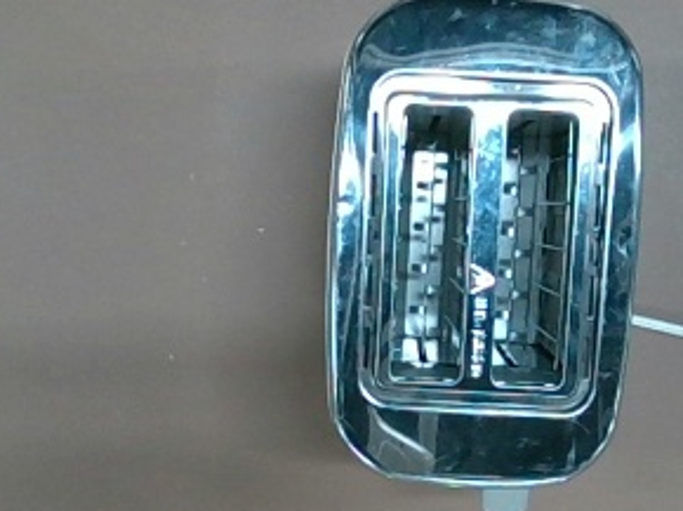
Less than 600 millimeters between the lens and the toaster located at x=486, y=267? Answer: Yes.
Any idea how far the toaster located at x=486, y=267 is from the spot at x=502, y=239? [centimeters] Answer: Around 1.8 centimeters.
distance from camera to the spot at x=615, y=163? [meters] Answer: Around 0.449 meters.
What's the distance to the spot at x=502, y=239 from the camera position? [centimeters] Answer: Around 46.7 centimeters.
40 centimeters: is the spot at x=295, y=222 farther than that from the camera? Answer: Yes.
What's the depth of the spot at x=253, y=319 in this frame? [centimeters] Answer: Around 64.7 centimeters.
